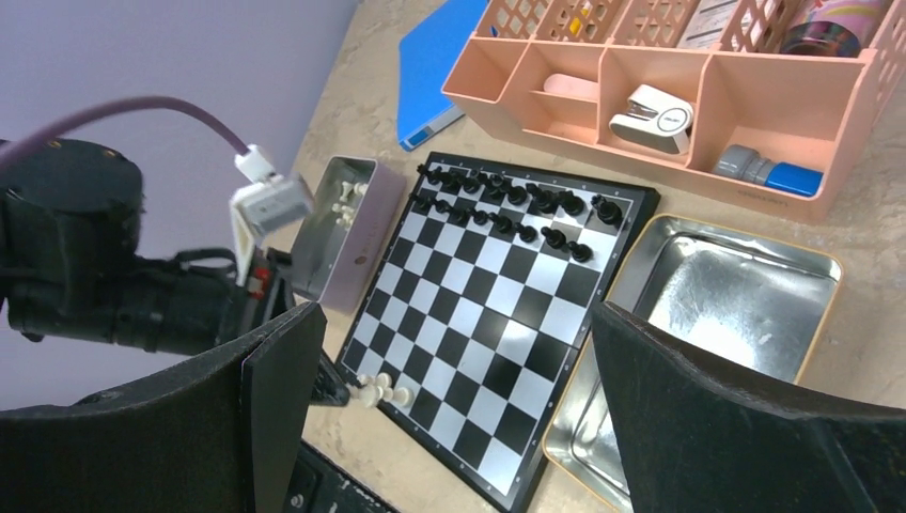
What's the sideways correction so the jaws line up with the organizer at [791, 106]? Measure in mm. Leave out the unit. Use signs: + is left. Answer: -217
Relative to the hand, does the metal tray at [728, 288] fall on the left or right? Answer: right
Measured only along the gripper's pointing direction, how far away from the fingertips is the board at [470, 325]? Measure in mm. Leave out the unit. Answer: 145
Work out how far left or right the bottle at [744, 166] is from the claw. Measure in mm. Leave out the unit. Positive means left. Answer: -194
